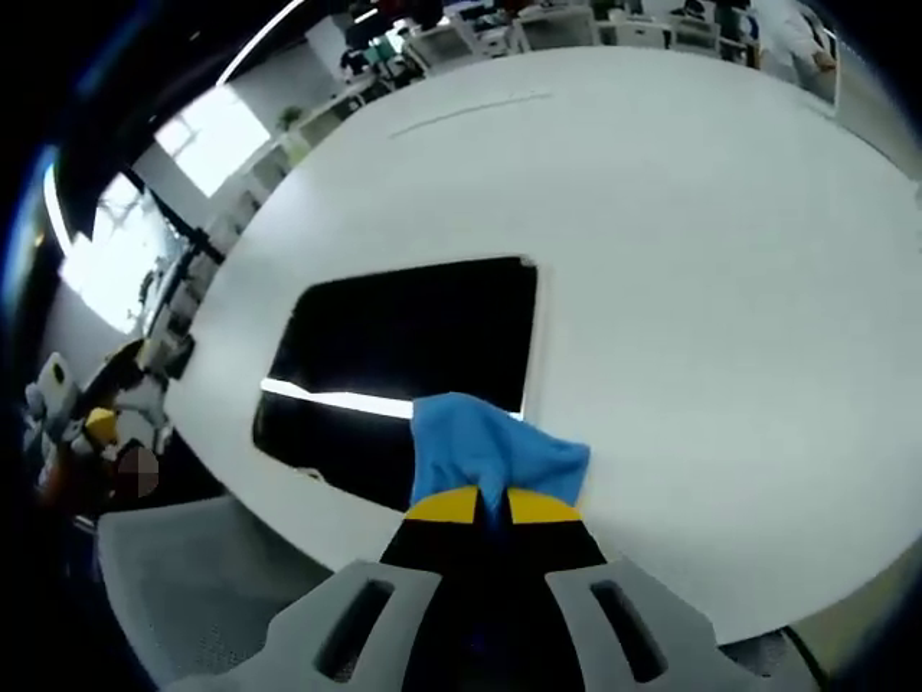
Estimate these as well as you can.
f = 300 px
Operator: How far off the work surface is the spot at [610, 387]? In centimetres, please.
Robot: It's 0.0 cm up.
